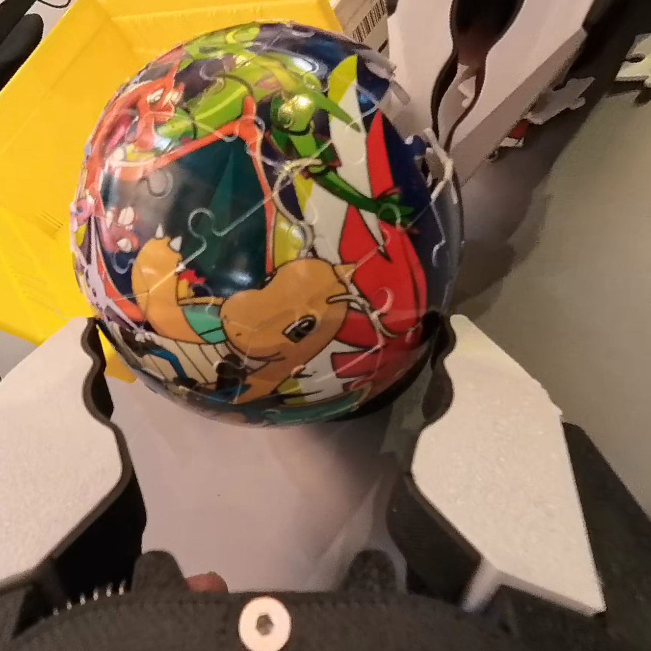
(1) Out of the table at <626, 275> and the colourful puzzle ball at <266, 222>, which one is the farther away?
Solution: table
(2) What's the length of the vector from the table at <626, 275> to the colourful puzzle ball at <266, 222>? (Unit: cm) A rough figure will do. Number only.
Solution: 14
(3) Say whether the spot at pixel <8, 208> is located less than 80 centimetres from the camera that shot this.
Solution: yes
(4) Is it the spot at pixel <241, 110> or the yellow bin at <27, 148> that's farther from the camera?
Solution: yellow bin at <27, 148>
(5) Need depth of the spot at pixel <250, 57> from the camera. (Unit: cm) A rough figure will do. Number only.
Solution: 10
(6) how much further back is the spot at pixel <126, 6> compared to the spot at pixel <197, 477>
(Unit: cm) A rough figure will do. Number only.
Solution: 12
(7) From where this photo was taken, how far away is the spot at pixel <457, 370>? (Unit: cm) A rough figure will do. Number only.
Solution: 10
